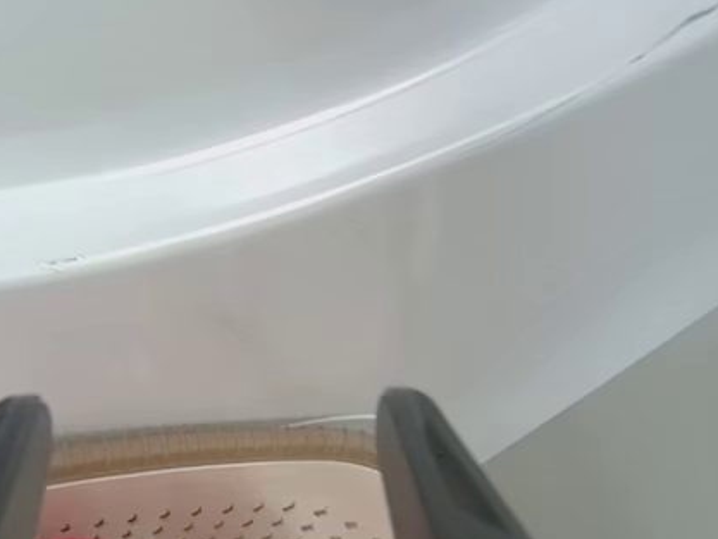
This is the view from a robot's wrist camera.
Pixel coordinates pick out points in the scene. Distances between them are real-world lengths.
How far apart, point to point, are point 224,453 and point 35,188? 13.8cm
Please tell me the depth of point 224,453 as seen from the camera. 28.9cm
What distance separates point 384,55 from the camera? 17.7cm
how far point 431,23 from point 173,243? 7.5cm
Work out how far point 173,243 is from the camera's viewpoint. 19.3cm
